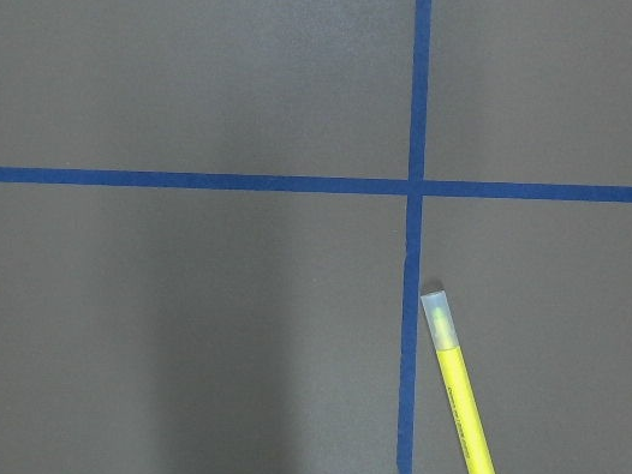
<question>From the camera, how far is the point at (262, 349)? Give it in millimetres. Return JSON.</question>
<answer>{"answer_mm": 367}</answer>
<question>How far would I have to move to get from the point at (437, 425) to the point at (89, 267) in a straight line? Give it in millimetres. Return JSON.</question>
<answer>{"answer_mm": 254}</answer>
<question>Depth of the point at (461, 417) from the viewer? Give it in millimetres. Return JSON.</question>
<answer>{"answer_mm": 354}</answer>
